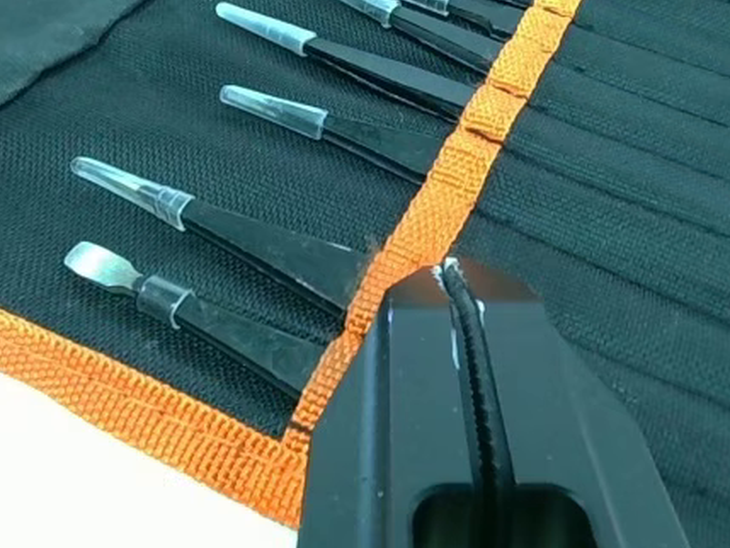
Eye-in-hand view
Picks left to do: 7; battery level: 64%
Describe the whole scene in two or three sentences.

A dark fabric tool roll with orange trim lies open, holding a row of black tweezers-like tools, most with clear plastic caps over their tips. One tool near the corner has a flat, rounded metal tip left exposed. A dark gripper reaches in from the bottom of the view, over the orange band.

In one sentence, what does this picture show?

It shows a black gripper over an open fabric roll of slim black tools held in place by an orange band.

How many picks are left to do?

7 picks

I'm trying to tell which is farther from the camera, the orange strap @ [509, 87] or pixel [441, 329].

orange strap @ [509, 87]

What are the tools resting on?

They are resting on a dark woven fabric pouch with orange edging.

